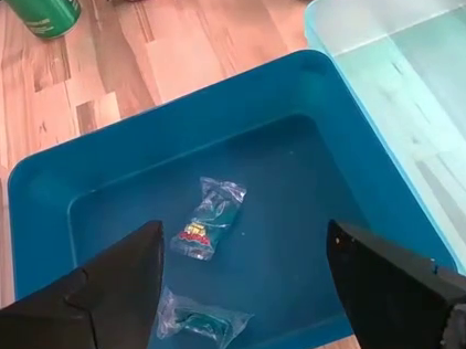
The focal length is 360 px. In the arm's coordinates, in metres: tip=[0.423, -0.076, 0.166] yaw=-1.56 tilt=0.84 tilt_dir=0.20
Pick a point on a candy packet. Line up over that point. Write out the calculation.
Candy packet: at (196, 240)
Where the gripper would land: (279, 303)
Gap right in the image ≈ -0.062 m
Gap up in the image ≈ 0.049 m
Image right, in the arm's axes = (cos(yaw), sin(yaw)) = (cos(-1.56), sin(-1.56)) = (0.011, -1.000)
Image up, in the arm's axes = (-sin(yaw), cos(yaw)) = (1.000, 0.011)
Move = gap right × image right + gap up × image up = -0.062 × (0.011, -1.000) + 0.049 × (1.000, 0.011) = (0.048, 0.063) m
Target = tip + move = (0.423, -0.076) + (0.048, 0.063) = (0.471, -0.013) m
Distance to move = √(0.048² + 0.063²) = 0.079 m
Lined up before the move (within 0.02 m)? 0.079 ≥ 0.02, so no
